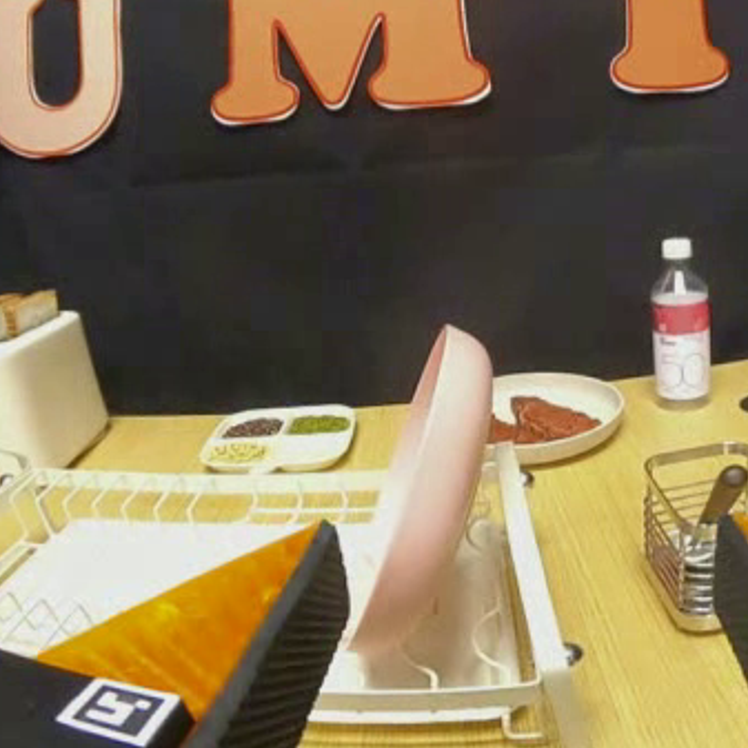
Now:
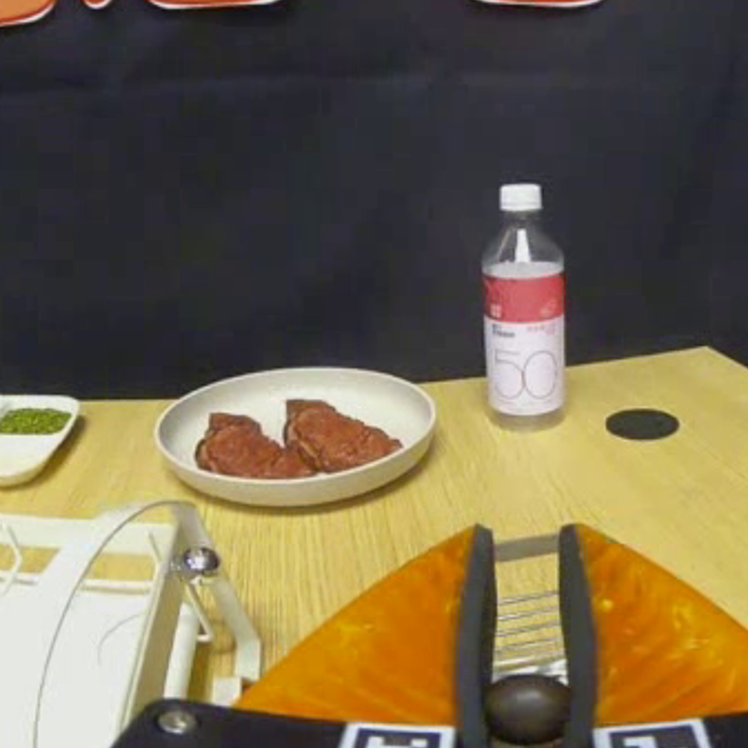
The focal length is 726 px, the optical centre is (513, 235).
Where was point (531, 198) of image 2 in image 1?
[685, 247]
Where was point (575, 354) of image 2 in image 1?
[717, 355]
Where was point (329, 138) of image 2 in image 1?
[526, 202]
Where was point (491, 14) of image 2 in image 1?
[639, 101]
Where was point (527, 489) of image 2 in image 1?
[686, 449]
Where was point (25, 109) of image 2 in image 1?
[278, 186]
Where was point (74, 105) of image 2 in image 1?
[321, 183]
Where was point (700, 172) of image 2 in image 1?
out of view
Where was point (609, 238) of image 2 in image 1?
[736, 268]
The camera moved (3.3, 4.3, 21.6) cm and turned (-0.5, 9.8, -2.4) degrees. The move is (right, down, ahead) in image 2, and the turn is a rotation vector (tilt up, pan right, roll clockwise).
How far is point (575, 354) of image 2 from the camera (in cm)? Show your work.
In image 1: (717, 355)
Lens distortion: too large to triangulate
Depth by eye: about 67.8 cm
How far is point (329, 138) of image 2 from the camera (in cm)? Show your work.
In image 1: (526, 202)
Lens distortion: too large to triangulate
Depth by eye: about 60.5 cm
